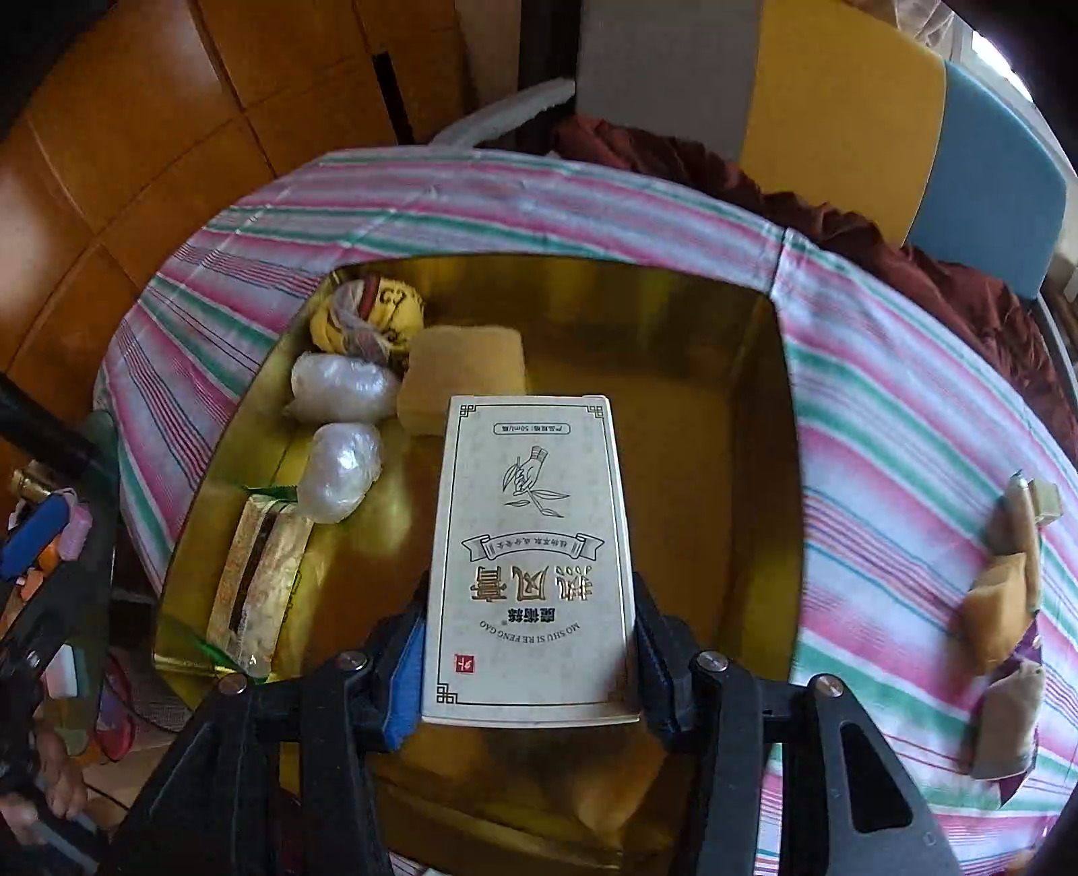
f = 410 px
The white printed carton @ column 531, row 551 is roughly 5 centimetres across.
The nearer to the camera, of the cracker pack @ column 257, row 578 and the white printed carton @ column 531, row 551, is the white printed carton.
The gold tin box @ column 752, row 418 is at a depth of 19 centimetres.
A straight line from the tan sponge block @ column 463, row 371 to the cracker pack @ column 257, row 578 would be 15 centimetres long.
